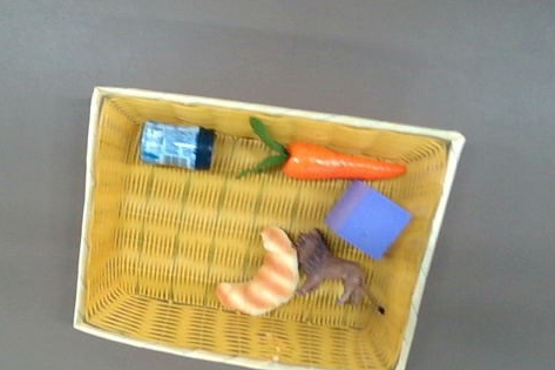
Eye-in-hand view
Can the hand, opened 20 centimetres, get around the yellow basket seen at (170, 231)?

No

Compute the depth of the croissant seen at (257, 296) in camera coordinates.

54 centimetres

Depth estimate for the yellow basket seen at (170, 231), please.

56 centimetres

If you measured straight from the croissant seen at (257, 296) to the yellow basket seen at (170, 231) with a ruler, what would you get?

13 centimetres

